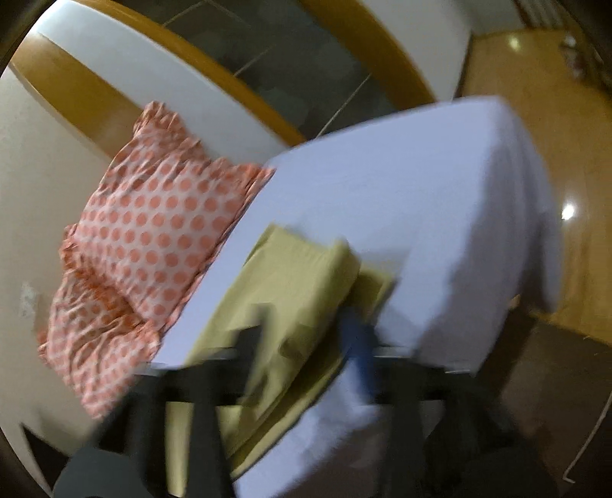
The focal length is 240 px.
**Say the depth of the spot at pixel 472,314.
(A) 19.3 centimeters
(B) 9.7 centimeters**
B

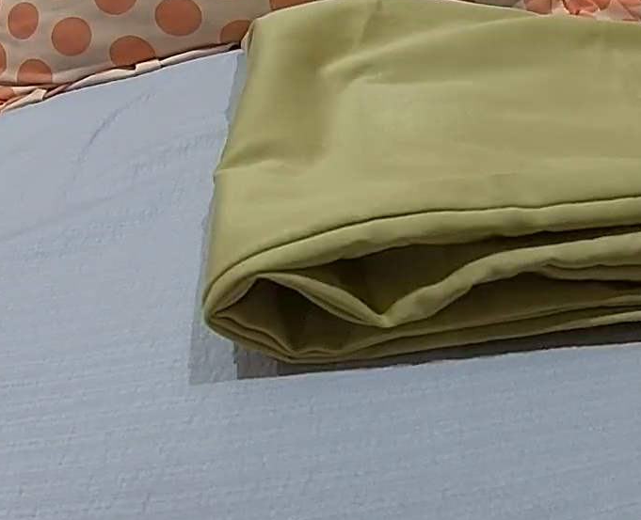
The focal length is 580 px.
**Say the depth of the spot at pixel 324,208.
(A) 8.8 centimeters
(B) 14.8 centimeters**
B

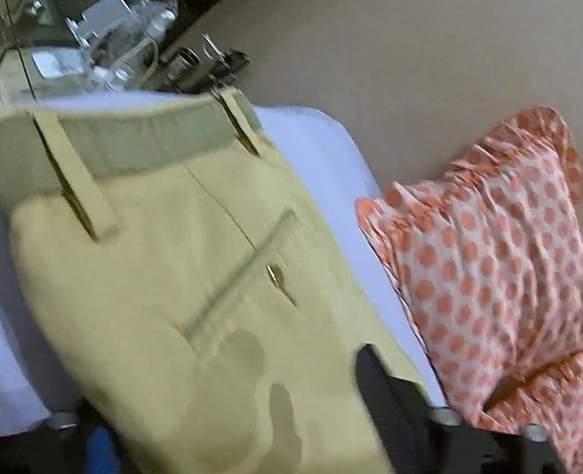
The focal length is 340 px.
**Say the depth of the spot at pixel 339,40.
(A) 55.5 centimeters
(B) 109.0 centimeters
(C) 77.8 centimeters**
A

